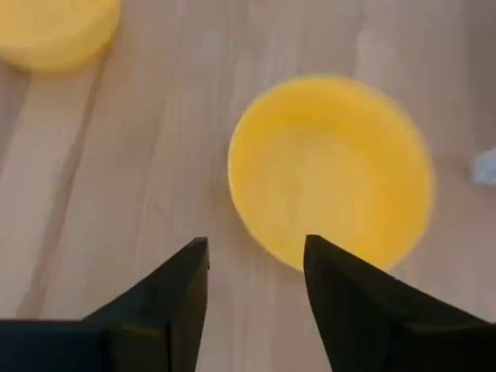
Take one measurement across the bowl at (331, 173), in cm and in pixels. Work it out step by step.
Real size ≈ 11.9 cm
Edges: (227, 174), (433, 172)
Apparent size = √((433 − 227)² + (174 − 172)²) = 206 px
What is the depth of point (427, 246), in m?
0.236
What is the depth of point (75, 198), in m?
0.221
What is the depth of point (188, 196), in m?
0.229
